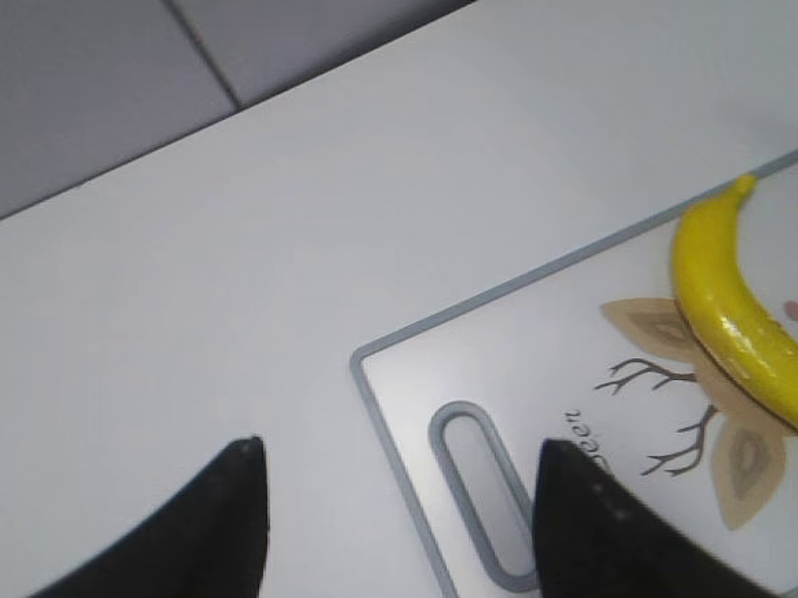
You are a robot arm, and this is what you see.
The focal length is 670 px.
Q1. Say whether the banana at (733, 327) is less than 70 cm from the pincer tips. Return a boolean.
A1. True

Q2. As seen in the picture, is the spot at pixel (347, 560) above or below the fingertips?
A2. Below

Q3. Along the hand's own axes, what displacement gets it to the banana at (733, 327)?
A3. Right 18.4 cm, down 6.6 cm and forward 24.2 cm

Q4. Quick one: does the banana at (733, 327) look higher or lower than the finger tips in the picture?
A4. Higher

